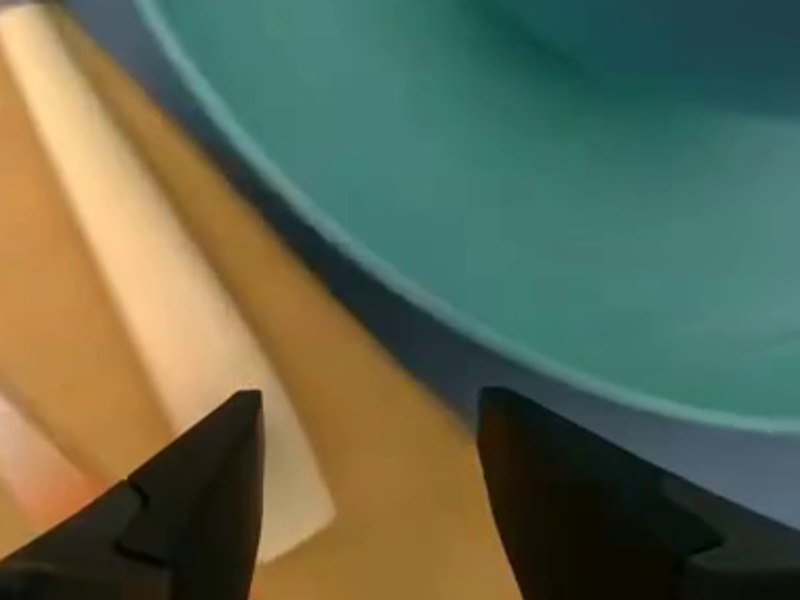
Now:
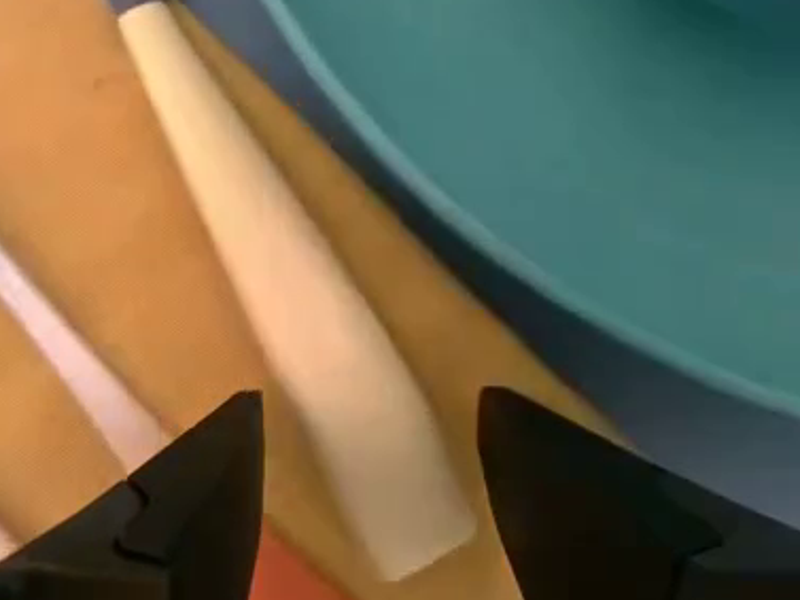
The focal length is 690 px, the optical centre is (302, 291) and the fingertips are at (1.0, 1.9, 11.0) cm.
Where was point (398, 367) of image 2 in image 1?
[262, 362]
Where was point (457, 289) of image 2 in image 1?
[317, 287]
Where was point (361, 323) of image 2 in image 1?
[229, 321]
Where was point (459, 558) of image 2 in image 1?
[319, 543]
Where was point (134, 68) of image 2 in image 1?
[7, 67]
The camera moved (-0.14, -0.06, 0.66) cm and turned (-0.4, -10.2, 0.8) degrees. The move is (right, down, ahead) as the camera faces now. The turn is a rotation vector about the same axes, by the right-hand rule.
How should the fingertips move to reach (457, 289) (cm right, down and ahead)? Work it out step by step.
Same point in image 1: (317, 287)
Lens distortion: small, but the point shifts too little to triangulate reliably
Depth by eye ~ 11.6 cm
Right of the camera = (x - centre x) * depth / focal length = (457 - 302) * 11.6 / 690 = 2.6 cm
Down from the camera = (y - centre y) * depth / focal length = (289 - 291) * 11.6 / 690 = 0.0 cm
From the fingertips = (right, down, depth) - fingertips = (2.6, 0.0, 11.6) - (1.0, 1.9, 11.0) = (1.6, -1.9, 0.6) cm
Between the fingers? maybe
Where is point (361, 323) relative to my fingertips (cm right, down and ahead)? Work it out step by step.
Same point in image 1: (229, 321)
Lens distortion: small, but the point shifts too little to triangulate reliably
Depth by eye ~ 10.8 cm
Right of the camera = (x - centre x) * depth / focal length = (361 - 302) * 10.8 / 690 = 0.9 cm
Down from the camera = (y - centre y) * depth / focal length = (323 - 291) * 10.8 / 690 = 0.5 cm
From the fingertips = (right, down, depth) - fingertips = (0.9, 0.5, 10.8) - (1.0, 1.9, 11.0) = (-0.1, -1.4, -0.2) cm
Between the fingers? maybe
